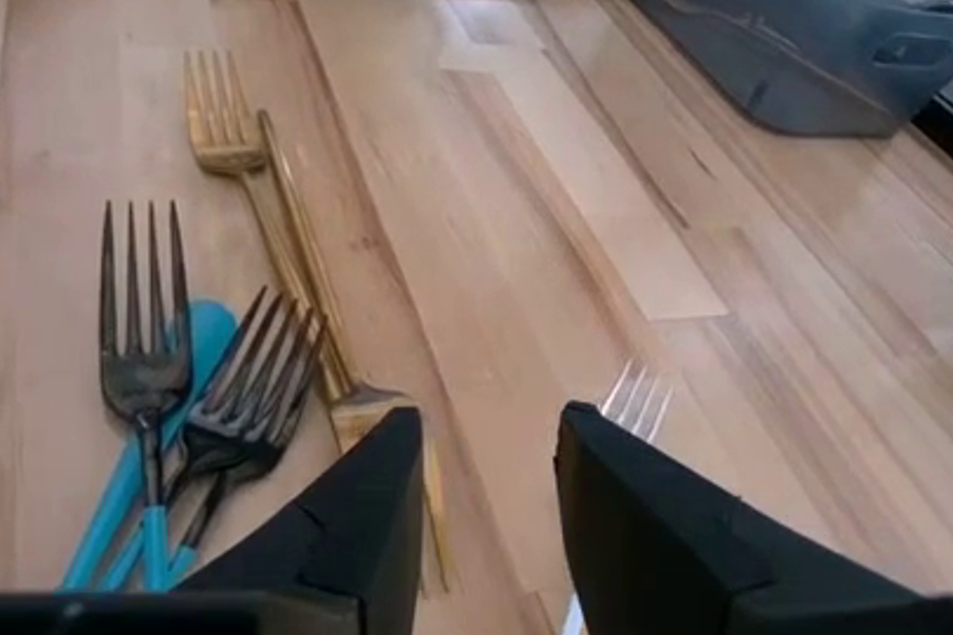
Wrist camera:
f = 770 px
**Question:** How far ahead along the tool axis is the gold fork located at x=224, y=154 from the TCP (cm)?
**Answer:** 20.1 cm or so.

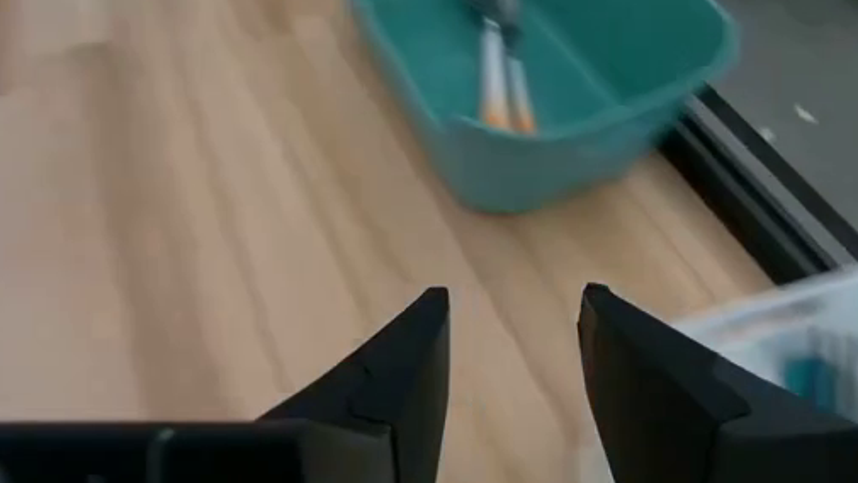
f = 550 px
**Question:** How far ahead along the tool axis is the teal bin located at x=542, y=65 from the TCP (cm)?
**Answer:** 24.4 cm or so.

